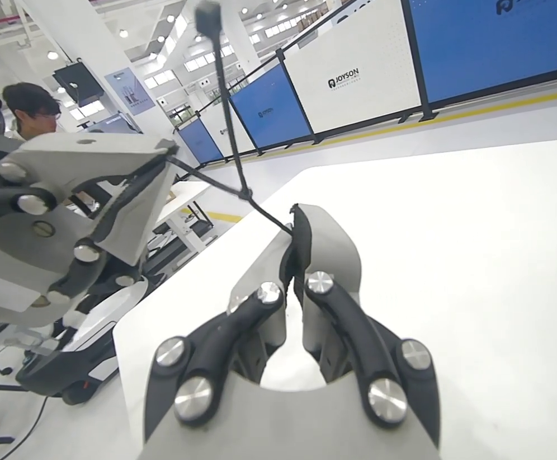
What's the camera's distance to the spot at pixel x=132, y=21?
471.9 cm.

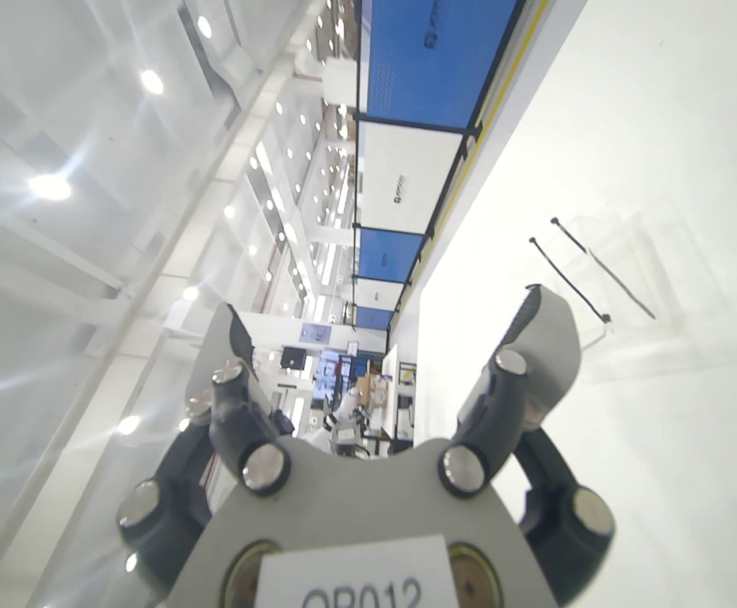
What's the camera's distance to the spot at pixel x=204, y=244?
379.9 cm.

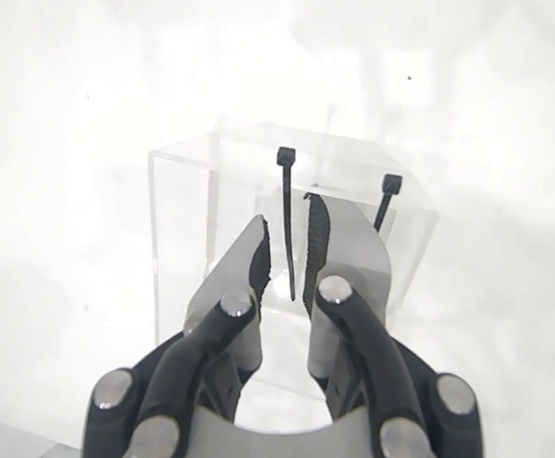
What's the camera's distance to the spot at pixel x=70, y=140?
16.1 cm.

